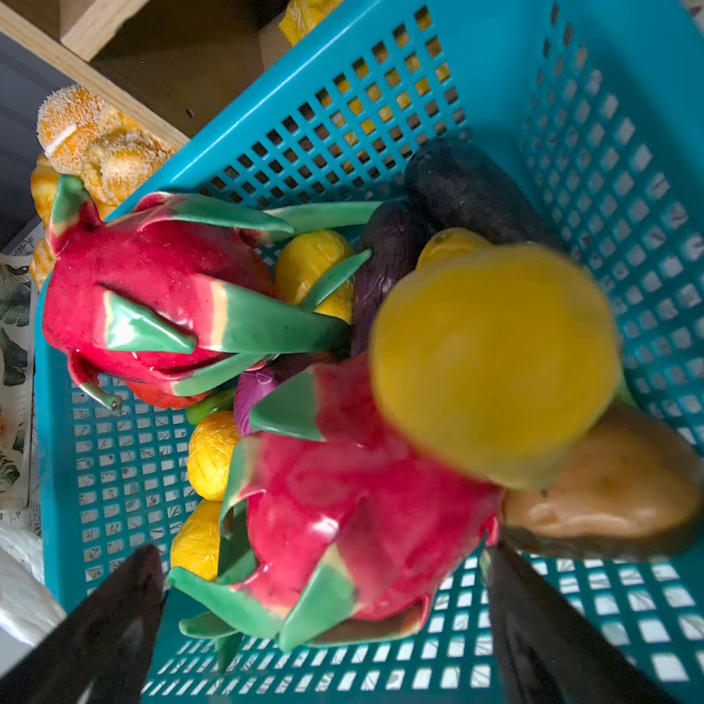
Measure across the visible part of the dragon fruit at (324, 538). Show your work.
Actual span: about 9.1 cm
Opposite edges: (233, 460), (423, 622)
Apparent span = sqrt((423 - 233)^2 + (622 - 460)^2) = 250 px
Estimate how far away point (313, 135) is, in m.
0.211
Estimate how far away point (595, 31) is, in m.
0.126
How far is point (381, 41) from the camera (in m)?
0.181
